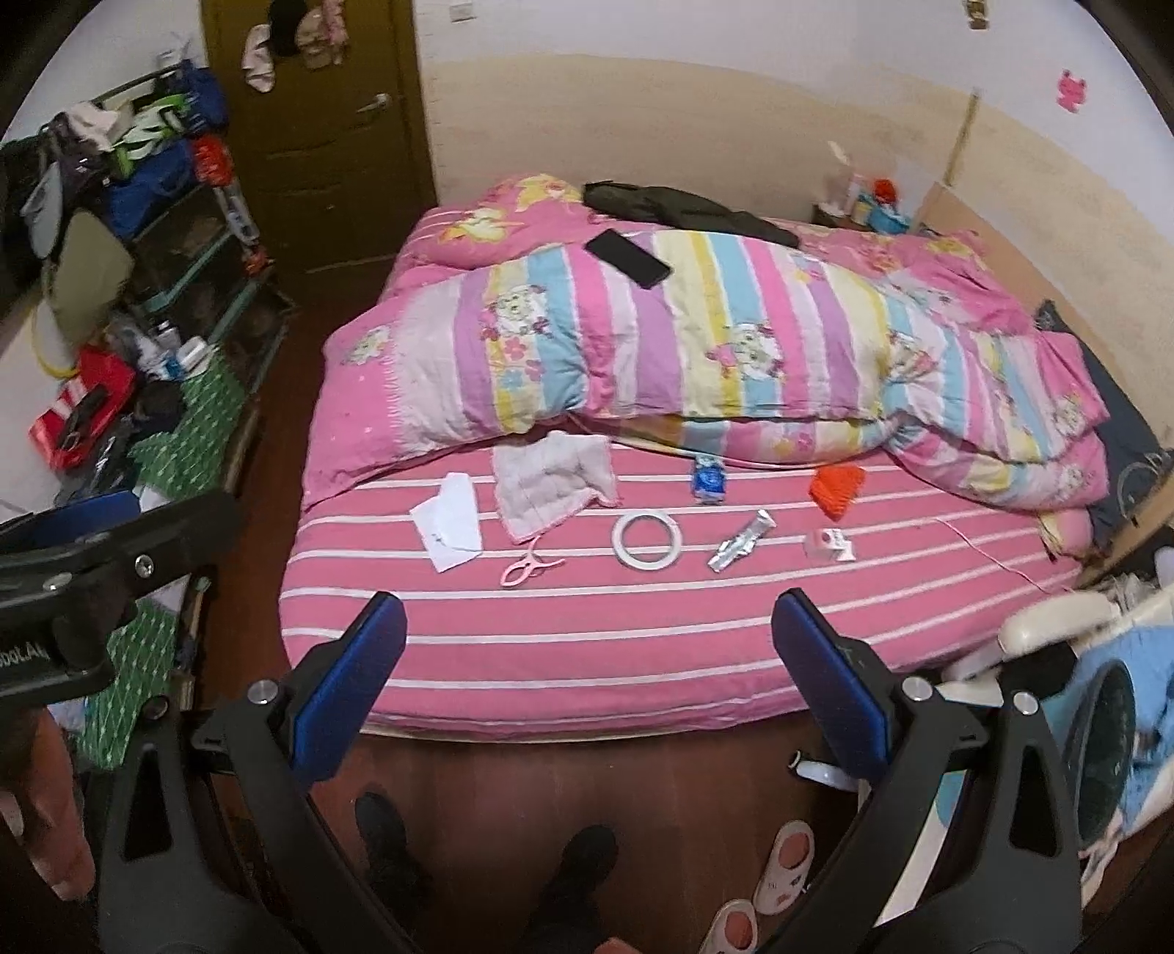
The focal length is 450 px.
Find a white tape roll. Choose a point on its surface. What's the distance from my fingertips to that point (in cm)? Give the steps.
Where the fingertips would meet: pixel (592, 593), depth ≈ 12.9 cm
White tape roll: pixel (662, 518), depth ≈ 69.7 cm
Ahead = object depth - fingertip depth = 69.7 - 12.9 = 56.8 cm
Right of the fingertips ≈ 11.3 cm
Down from the fingertips ≈ 4.2 cm
Total distance = √(ahead² + right² + down²) = √(56.8² + 11.3² + 4.2²) = 58.1 cm
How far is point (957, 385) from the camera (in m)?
0.651
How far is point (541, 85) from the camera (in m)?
1.238
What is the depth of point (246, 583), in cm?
108.0
